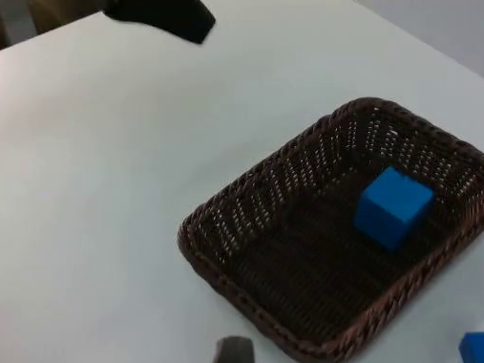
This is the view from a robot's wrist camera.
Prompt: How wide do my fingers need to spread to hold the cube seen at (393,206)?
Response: 2.2in

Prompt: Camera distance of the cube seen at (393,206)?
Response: 21.5in

